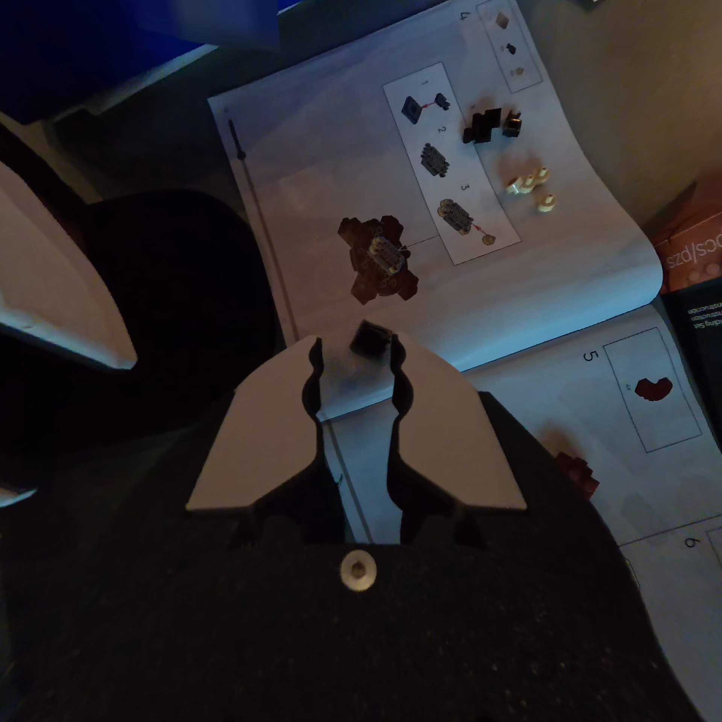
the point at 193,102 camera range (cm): 18
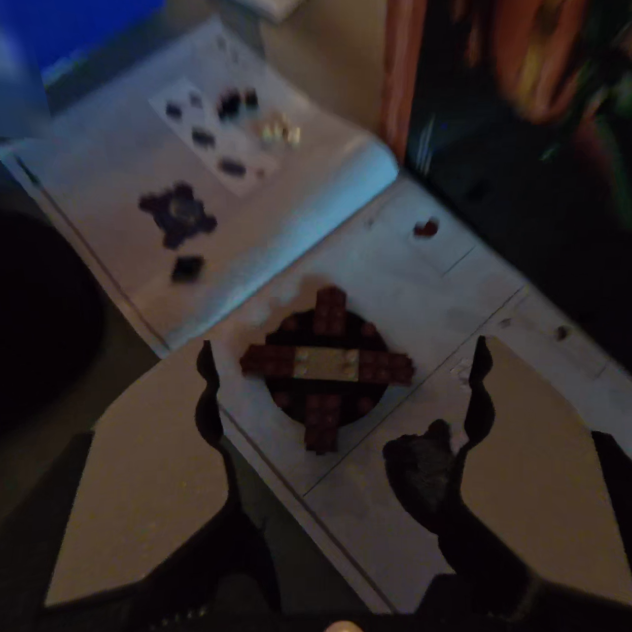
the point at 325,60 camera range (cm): 31
